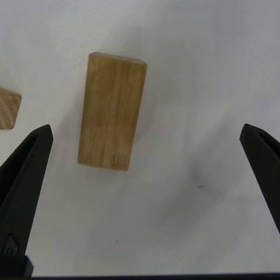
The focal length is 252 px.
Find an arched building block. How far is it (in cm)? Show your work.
Pixel: (112, 111)
Opposite edges: (101, 167), (119, 56)
Span in pixels = sqrt((119 - 101)**2 + (167 - 56)**2) = 112 px
True span ~ 6.0 cm
Distance = focal length * true span / span in pixels = 252 * 6.0 / 112 = 13.5 cm
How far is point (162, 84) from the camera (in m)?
0.154
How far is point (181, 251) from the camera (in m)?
0.204
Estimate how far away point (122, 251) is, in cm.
20.3
